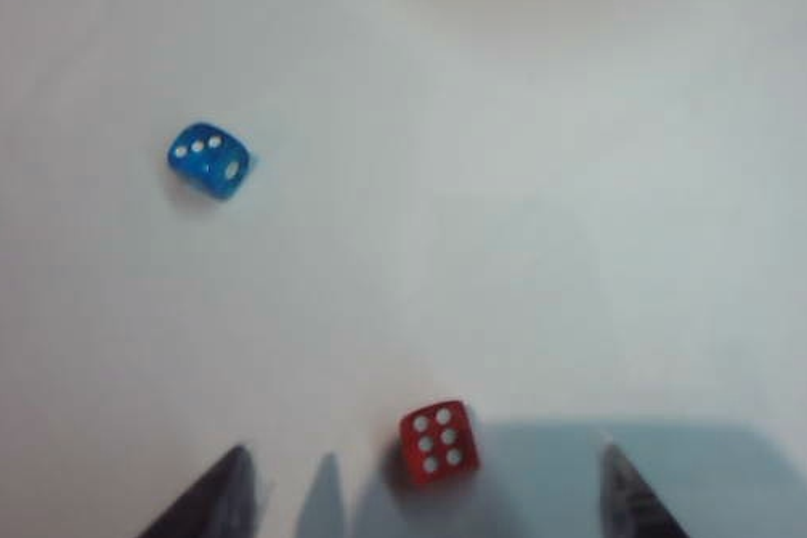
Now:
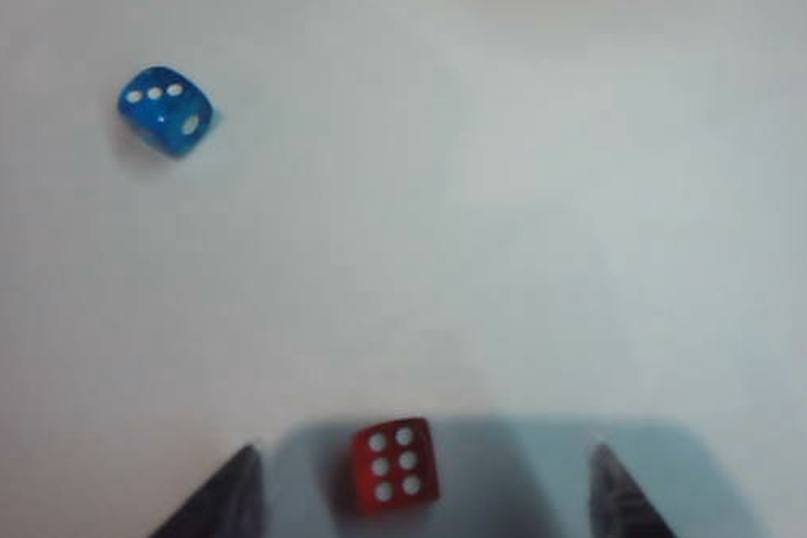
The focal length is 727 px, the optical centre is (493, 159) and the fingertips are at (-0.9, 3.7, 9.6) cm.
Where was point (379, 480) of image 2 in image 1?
[426, 456]
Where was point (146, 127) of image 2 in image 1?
[194, 176]
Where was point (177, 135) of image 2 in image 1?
[221, 180]
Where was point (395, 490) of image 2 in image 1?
[440, 463]
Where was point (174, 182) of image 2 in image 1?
[221, 220]
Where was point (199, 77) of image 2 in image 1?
[236, 129]
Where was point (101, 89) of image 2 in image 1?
[151, 147]
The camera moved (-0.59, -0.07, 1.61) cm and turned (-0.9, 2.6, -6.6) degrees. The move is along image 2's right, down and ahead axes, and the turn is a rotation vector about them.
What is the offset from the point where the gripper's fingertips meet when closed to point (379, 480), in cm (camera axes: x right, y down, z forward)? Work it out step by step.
Match in image 1: (426, 456)
Lens distortion: small
With the camera's turn undone = (426, 456) rotated by (0.9, -2.6, 6.6) degrees = (360, 433)
Disparity in y = 433 - 480 = -47 px
Pixels from centre = 433 - 159 = 274 px
Depth = (focal length × move down - pixels from centre × move ahead) / disparity = (727 × (-0.07) - 274 × 1.61) / (-47) = (-50.89 - 441.14) / (-47) = -492.03 / (-47) = 10.5 cm
Right of the camera = (x - centre x) × depth / focal length = (379 - 493) × 10.5 / 727 = -1.6 cm
Down from the camera = (y - centre y) × depth / focal length = (480 - 159) × 10.5 / 727 = 4.6 cm
Offset = (right, down, depth) - fingertips = (-1.6, 4.6, 10.5) - (-0.9, 3.7, 9.6) = (-0.7, 0.9, 0.9) cm
Would the fingertips close on that exact spot? maybe
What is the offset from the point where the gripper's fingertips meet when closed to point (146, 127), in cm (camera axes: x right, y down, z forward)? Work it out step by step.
Match in image 1: (194, 176)
Lens distortion: small
With the camera's turn undone = (194, 176) rotated by (0.9, -2.6, 6.6) degrees = (155, 128)
Disparity in x = 155 - 146 = 9 px, too small to triangulate
Estimated depth ≈ 13.1 cm
Right of the camera = (x - centre x) × depth / focal length = (146 - 493) × 13.1 / 727 = -6.3 cm
Down from the camera = (y - centre y) × depth / focal length = (127 - 159) × 13.1 / 727 = -0.6 cm
Offset = (right, down, depth) - fingertips = (-6.3, -0.6, 13.1) - (-0.9, 3.7, 9.6) = (-5.4, -4.3, 3.5) cm
Would the fingertips close on that exact spot? no
